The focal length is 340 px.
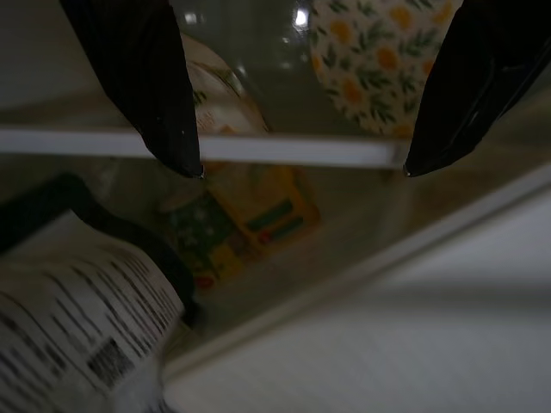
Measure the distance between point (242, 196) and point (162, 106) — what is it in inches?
4.64

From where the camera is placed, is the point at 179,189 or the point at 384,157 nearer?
the point at 384,157

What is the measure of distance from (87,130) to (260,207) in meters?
0.132

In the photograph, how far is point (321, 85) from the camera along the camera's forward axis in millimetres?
210

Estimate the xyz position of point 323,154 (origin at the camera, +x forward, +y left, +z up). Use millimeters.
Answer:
(94, -13, 16)

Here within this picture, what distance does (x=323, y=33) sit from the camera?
19.7cm

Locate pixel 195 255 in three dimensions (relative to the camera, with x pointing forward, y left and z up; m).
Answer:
(0.223, 0.053, -0.028)

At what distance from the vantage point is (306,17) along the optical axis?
0.648 feet

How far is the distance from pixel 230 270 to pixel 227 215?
0.041 metres

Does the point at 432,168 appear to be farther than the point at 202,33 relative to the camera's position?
No

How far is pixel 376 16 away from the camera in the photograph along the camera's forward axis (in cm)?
19.4

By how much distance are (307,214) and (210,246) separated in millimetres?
67

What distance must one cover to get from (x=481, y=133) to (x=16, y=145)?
11.2 cm

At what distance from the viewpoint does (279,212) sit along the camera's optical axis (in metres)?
0.205

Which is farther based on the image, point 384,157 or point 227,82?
point 227,82

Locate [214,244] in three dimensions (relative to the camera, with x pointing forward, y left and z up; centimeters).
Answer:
(22.1, 4.0, -2.1)

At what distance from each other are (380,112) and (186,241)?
15.0 cm

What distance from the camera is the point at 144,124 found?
0.082 m

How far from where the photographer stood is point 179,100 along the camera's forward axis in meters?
0.089

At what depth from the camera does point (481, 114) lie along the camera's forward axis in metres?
0.076

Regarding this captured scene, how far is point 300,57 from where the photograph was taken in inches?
8.17
